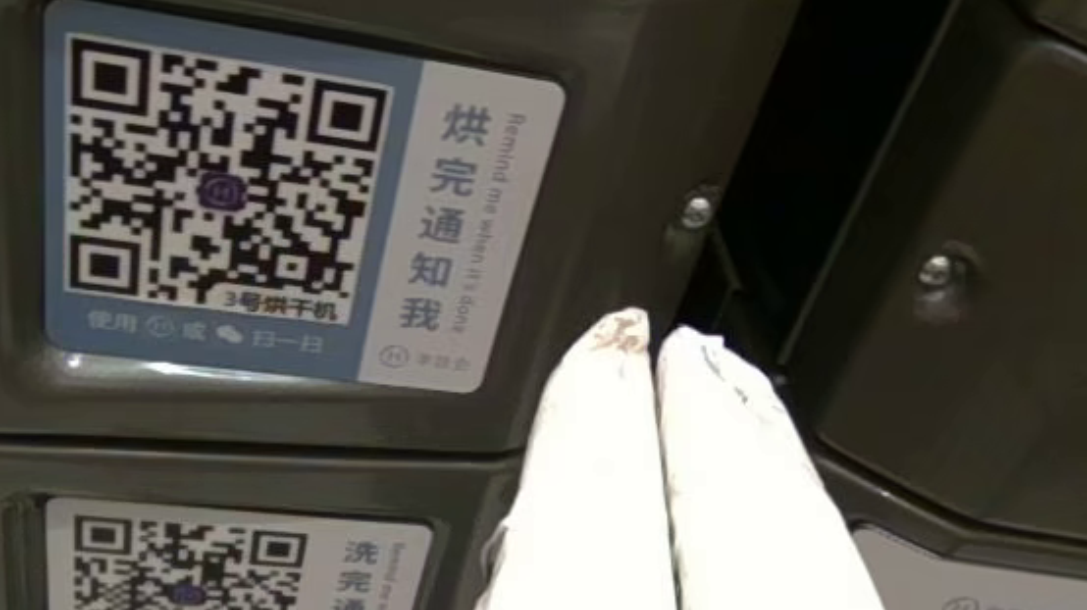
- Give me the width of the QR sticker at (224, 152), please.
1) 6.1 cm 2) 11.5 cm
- 1
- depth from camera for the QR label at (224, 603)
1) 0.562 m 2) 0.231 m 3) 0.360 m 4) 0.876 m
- 3
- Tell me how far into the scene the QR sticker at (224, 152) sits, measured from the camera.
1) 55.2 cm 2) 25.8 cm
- 2
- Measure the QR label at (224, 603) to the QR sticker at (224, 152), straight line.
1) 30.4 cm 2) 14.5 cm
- 2
